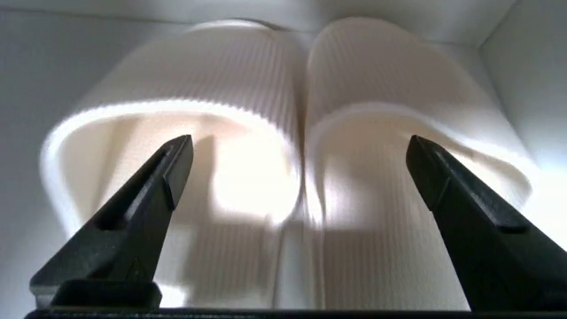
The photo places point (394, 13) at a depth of 7.5in.
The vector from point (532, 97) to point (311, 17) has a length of 5.6in.
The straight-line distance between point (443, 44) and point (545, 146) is 3.8in.
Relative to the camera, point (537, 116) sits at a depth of 6.5in.
